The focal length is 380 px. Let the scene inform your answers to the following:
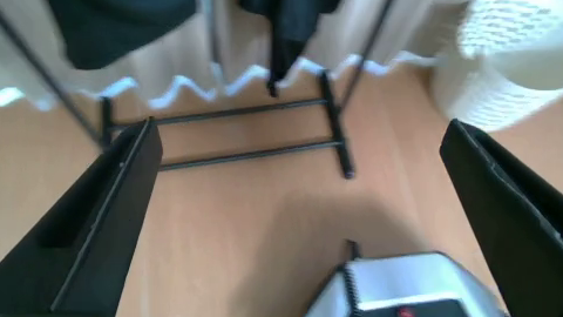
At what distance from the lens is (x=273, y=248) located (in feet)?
3.74

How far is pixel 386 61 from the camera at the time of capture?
1.35 meters

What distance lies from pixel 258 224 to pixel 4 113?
0.92 meters

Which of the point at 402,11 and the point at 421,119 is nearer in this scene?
the point at 402,11

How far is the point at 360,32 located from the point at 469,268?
80.6 centimetres

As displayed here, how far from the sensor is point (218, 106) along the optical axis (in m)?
1.31

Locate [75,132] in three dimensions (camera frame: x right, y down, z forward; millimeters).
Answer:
(-669, -86, 1231)

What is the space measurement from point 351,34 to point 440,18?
0.30 metres

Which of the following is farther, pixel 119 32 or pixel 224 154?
pixel 224 154

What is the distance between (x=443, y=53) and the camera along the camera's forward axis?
131.4cm

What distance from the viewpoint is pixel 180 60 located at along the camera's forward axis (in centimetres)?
119.7

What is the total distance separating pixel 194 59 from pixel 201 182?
38.0 cm

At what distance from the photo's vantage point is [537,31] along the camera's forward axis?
1.26 m

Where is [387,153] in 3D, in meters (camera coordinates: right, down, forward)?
(0.353, -0.019, 1.281)

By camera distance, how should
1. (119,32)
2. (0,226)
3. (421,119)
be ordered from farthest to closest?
1. (421,119)
2. (0,226)
3. (119,32)

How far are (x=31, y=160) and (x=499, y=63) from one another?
163.6cm

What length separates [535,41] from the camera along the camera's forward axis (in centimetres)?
128.9

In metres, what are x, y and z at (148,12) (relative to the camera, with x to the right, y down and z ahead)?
(-0.196, -0.215, 0.555)

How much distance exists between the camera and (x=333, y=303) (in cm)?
84.6

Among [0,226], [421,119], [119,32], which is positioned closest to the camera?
[119,32]

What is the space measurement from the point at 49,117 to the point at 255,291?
869 mm

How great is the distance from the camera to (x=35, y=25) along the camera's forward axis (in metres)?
0.93
